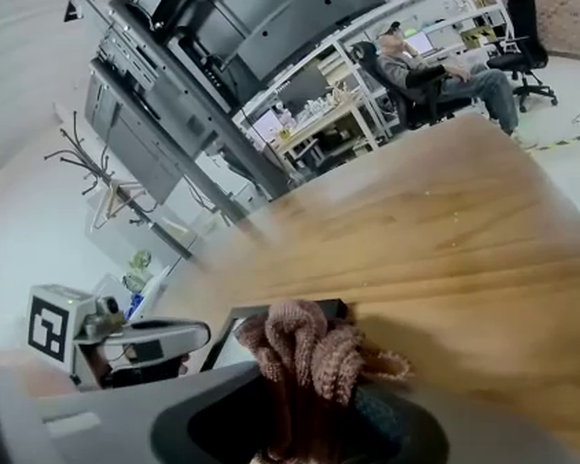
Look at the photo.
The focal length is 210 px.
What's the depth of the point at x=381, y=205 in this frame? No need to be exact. approx. 23 cm
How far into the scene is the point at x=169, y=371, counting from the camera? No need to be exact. approx. 18 cm
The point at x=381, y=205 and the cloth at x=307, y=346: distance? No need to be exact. approx. 19 cm
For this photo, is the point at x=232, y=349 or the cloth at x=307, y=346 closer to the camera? the cloth at x=307, y=346
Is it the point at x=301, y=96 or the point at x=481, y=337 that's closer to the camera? the point at x=481, y=337
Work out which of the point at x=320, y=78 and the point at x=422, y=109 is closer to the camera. the point at x=422, y=109
